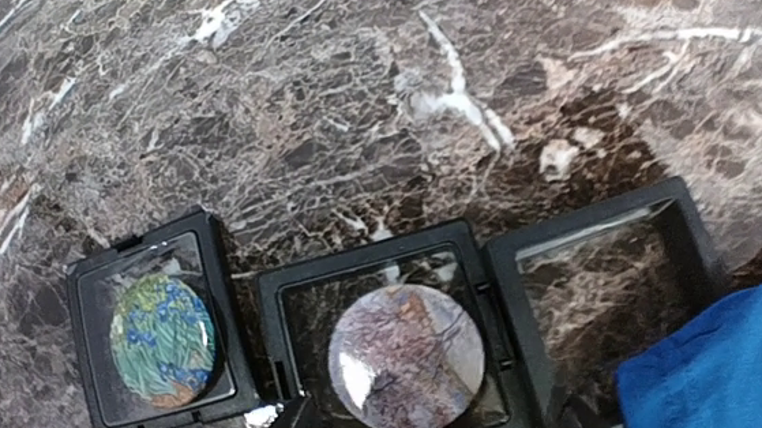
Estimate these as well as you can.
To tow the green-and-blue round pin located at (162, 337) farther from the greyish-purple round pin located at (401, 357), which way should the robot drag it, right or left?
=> Left.
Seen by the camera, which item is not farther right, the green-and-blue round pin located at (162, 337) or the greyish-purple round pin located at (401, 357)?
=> The green-and-blue round pin.
